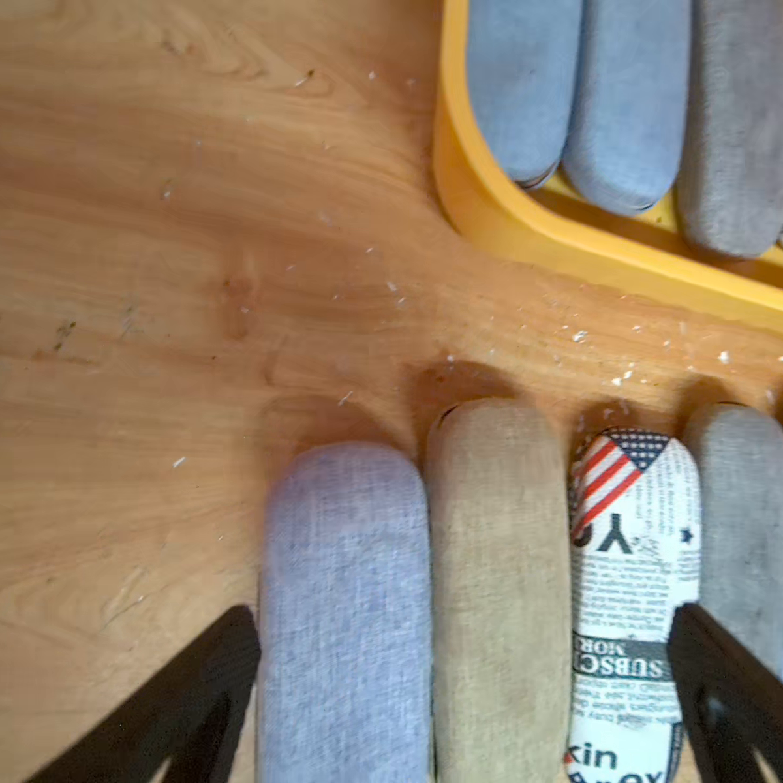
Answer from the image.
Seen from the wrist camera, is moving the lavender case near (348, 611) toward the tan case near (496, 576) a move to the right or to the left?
right
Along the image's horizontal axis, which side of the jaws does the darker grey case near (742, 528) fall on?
right
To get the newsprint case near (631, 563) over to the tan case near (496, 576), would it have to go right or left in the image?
left
